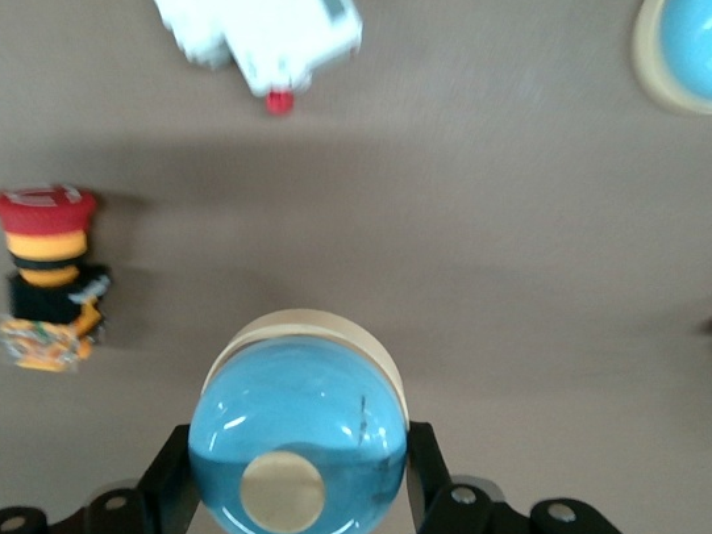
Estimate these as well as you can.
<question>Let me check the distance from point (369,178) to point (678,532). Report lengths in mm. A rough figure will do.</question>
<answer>249</answer>
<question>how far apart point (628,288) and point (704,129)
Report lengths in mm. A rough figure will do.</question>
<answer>75</answer>
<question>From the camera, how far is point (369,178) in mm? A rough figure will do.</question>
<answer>226</answer>
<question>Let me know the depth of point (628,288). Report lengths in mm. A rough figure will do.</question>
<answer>239</answer>
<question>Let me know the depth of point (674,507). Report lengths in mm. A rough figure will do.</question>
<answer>272</answer>
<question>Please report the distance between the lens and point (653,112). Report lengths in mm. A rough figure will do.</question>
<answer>219</answer>
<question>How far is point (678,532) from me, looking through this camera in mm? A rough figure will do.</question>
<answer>277</answer>
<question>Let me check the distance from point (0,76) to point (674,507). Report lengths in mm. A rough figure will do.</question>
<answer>388</answer>
